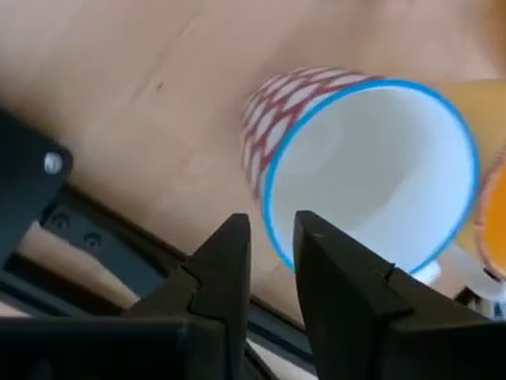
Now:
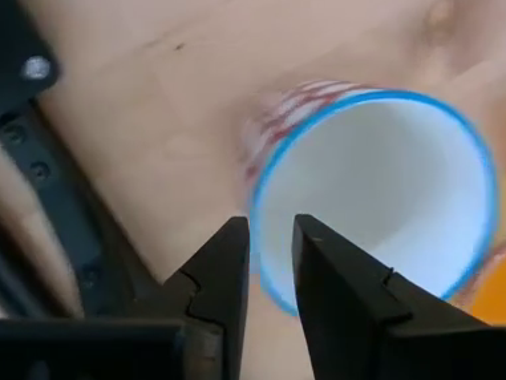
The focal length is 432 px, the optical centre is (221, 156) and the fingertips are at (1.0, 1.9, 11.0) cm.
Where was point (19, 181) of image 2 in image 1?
[82, 253]
